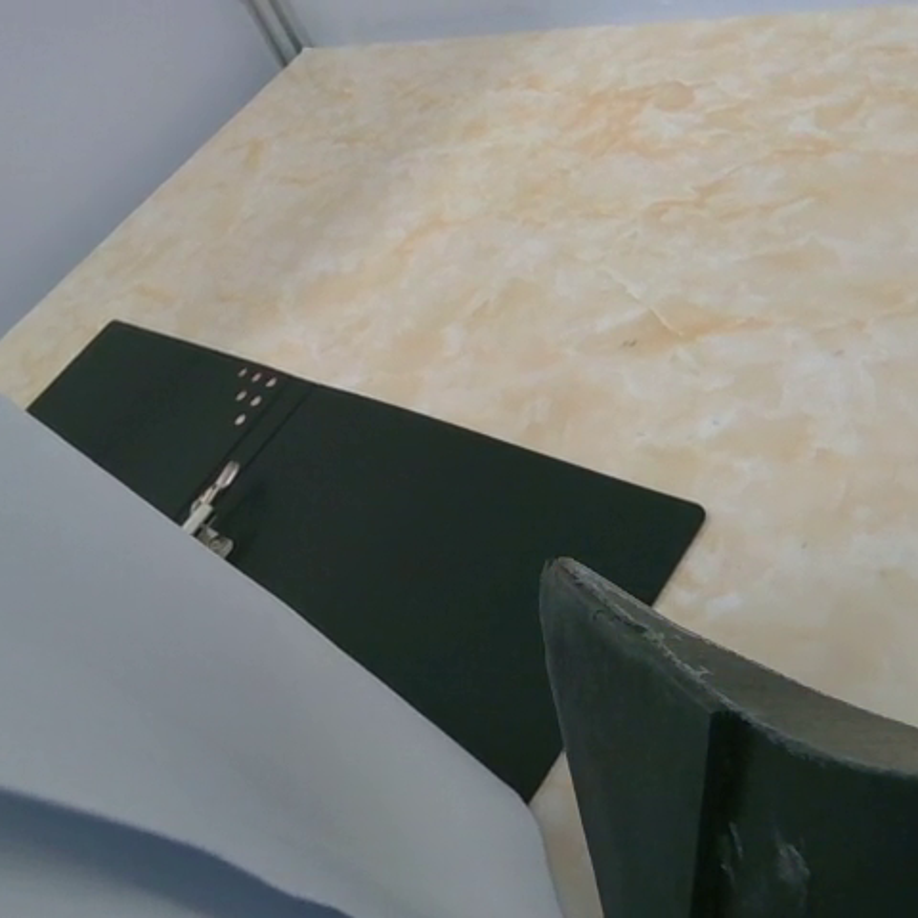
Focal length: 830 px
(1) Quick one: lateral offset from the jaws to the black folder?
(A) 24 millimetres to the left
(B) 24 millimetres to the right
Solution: (B) 24 millimetres to the right
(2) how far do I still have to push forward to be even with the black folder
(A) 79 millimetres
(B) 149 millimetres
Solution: (B) 149 millimetres
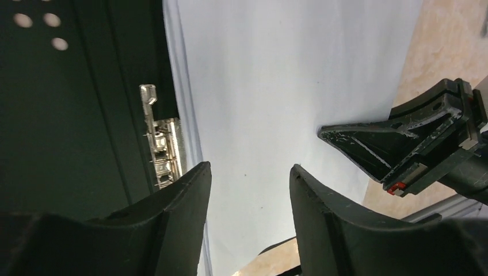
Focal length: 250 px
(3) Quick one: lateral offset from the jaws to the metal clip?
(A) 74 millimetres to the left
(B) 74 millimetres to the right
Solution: (A) 74 millimetres to the left
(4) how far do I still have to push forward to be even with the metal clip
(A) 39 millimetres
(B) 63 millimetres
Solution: (B) 63 millimetres
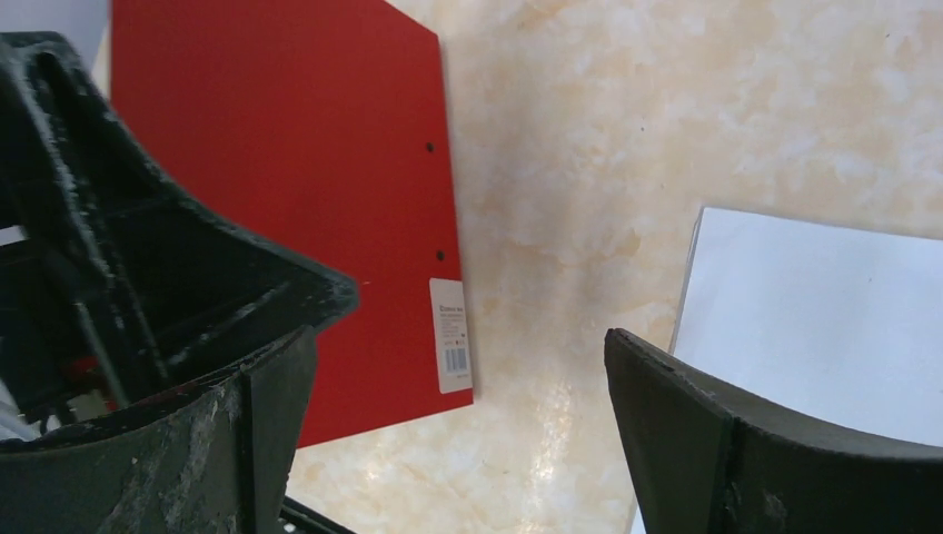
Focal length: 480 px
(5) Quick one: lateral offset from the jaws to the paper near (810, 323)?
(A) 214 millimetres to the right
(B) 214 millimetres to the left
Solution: (A) 214 millimetres to the right
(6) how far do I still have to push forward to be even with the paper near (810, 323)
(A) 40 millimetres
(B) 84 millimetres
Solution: (B) 84 millimetres
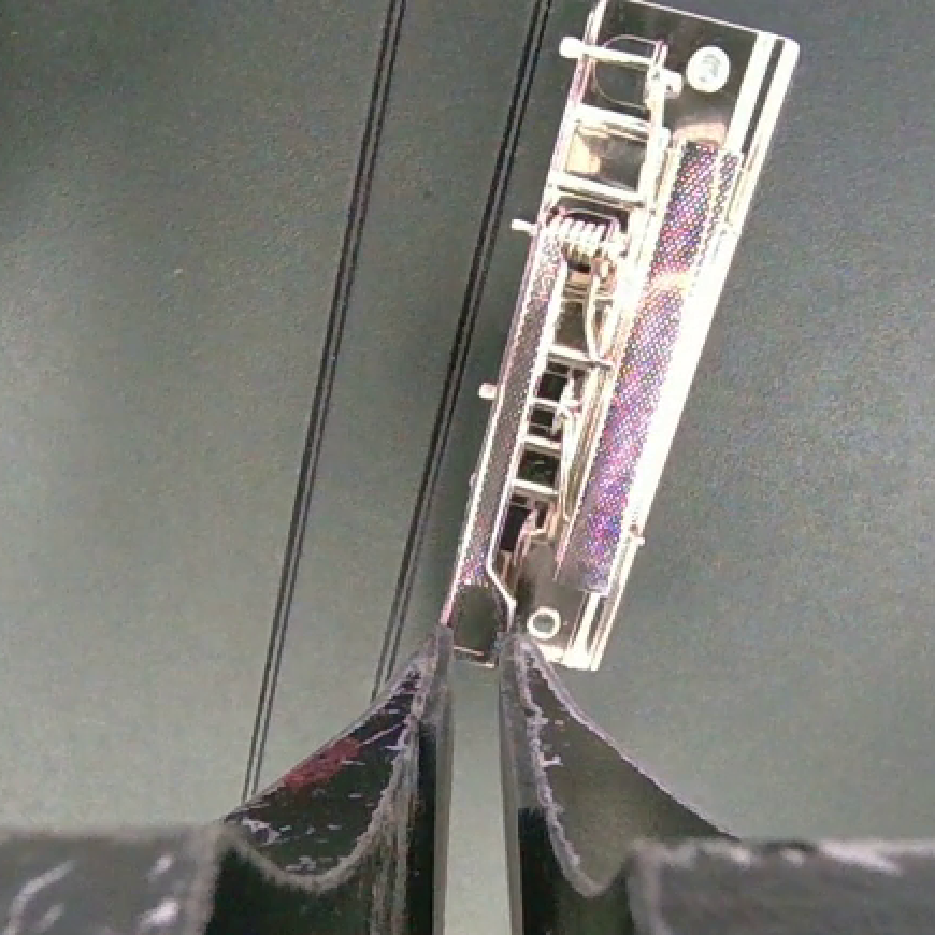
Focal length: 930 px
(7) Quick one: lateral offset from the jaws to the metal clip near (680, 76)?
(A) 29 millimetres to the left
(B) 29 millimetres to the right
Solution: (B) 29 millimetres to the right
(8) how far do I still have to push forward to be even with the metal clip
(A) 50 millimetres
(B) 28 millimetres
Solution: (A) 50 millimetres
